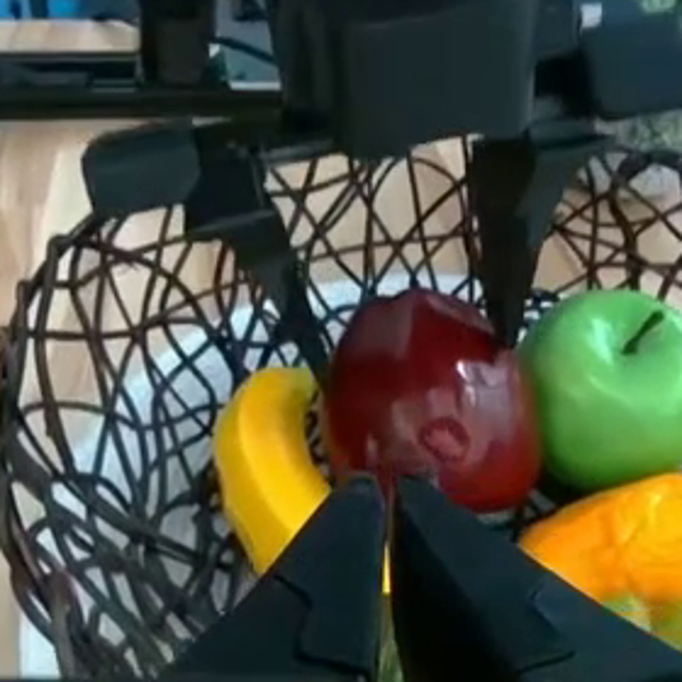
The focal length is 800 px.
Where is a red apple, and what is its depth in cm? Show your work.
Pixel: (429, 400)
Endpoints: (329, 367), (533, 422)
Size in the image = sqrt((533 - 329)^2 + (422 - 367)^2) = 211 px
Physical size: about 7.3 cm
Distance from the camera = focal length * physical size / size in the image = 800 * 7.3 / 211 = 27.7 cm
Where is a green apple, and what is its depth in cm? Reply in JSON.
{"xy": [617, 354], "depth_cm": 29.5}
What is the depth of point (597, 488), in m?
0.288
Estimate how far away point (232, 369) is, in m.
0.353
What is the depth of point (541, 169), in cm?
23.5
